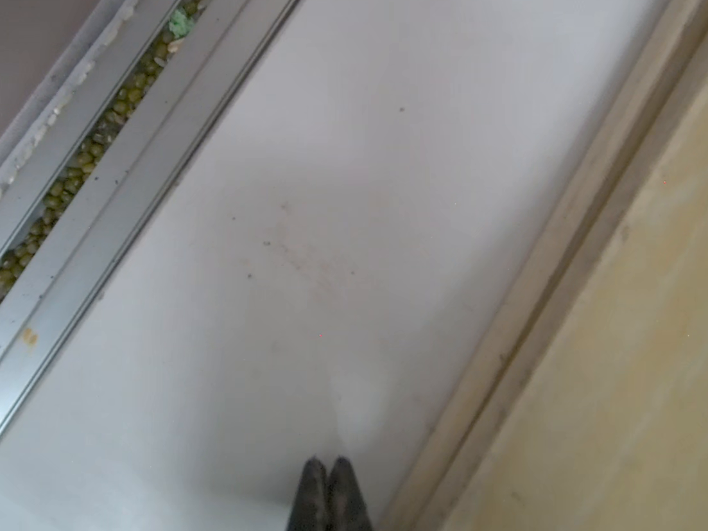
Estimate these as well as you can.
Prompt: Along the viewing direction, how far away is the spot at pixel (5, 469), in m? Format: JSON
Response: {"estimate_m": 0.091}

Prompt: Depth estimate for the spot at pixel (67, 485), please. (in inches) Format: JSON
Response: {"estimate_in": 3.7}

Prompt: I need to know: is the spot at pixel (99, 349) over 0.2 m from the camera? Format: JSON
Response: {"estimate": false}

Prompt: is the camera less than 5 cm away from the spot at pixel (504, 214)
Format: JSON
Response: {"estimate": false}

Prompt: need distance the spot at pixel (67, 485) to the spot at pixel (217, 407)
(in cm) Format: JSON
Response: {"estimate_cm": 3.5}

